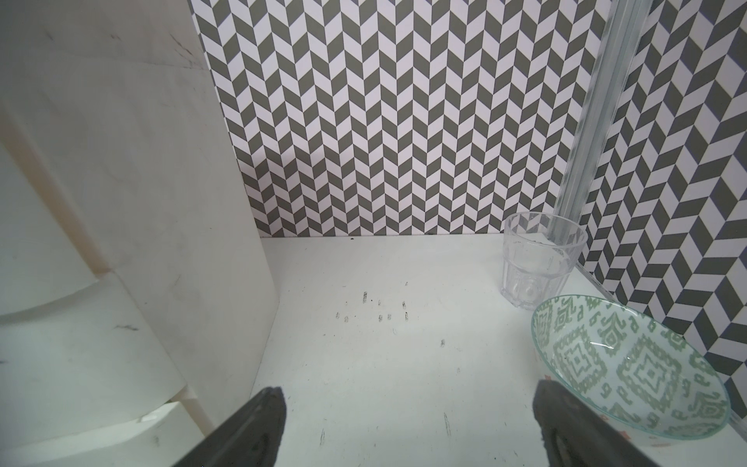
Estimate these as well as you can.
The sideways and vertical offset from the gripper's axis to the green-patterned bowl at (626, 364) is 20.1 centimeters to the right and 9.9 centimeters down.
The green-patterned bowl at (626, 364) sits 24.4 centimeters from the gripper's fingertips.
